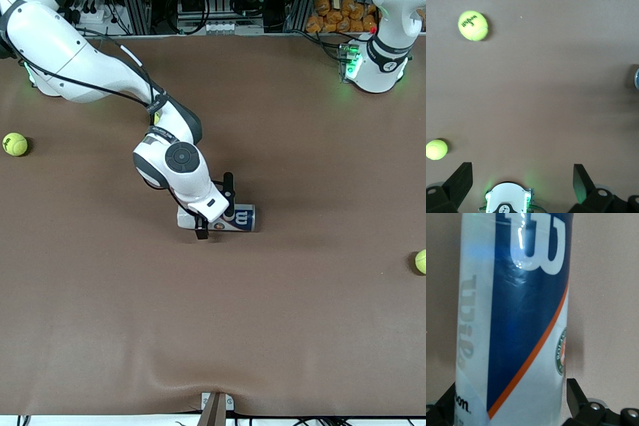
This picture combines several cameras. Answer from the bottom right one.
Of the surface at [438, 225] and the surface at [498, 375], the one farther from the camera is the surface at [438, 225].
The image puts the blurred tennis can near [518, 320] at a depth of nine centimetres.
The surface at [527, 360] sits nine centimetres from the camera.
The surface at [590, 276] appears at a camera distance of sixteen centimetres.
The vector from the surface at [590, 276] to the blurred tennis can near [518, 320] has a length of ten centimetres.
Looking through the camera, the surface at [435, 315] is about fifteen centimetres away.
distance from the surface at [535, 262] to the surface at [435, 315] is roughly eleven centimetres
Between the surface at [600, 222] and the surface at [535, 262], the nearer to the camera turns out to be the surface at [535, 262].
